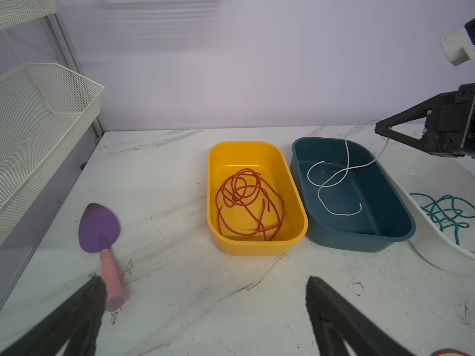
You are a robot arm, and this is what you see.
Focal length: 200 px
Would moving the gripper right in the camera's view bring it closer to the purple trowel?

no

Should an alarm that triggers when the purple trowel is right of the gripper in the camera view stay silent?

yes

